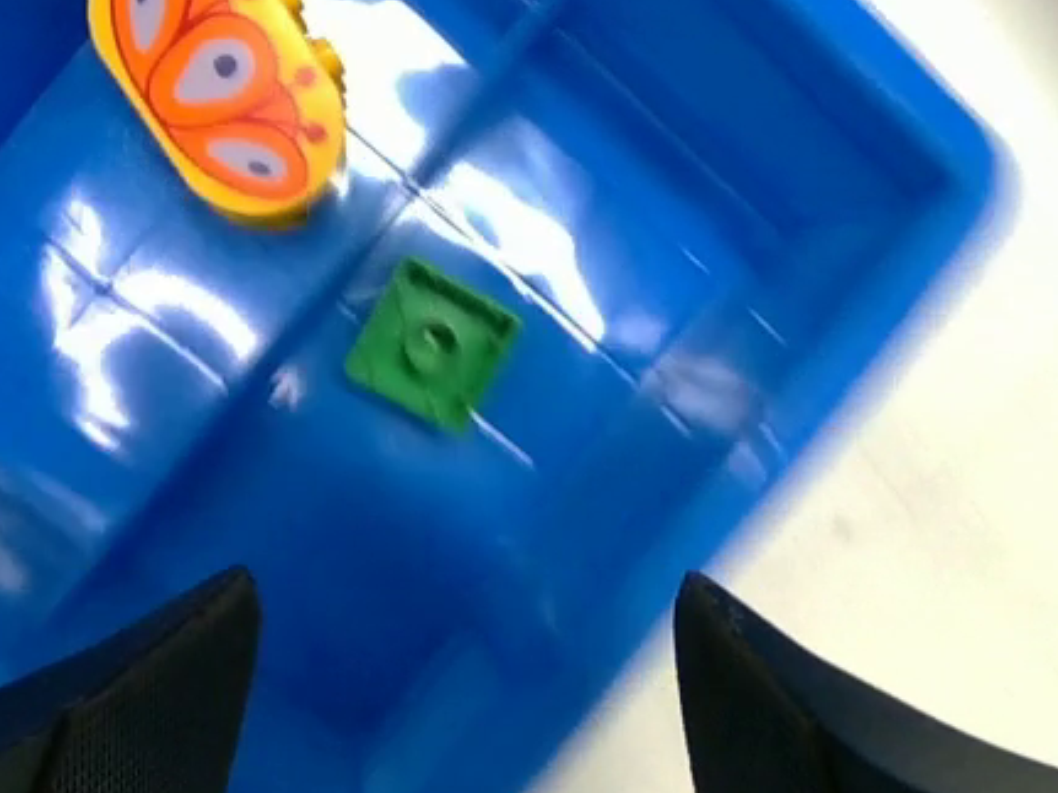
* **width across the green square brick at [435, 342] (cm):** 3.2
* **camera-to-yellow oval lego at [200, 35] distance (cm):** 20.1
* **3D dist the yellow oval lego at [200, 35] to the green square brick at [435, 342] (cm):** 8.2
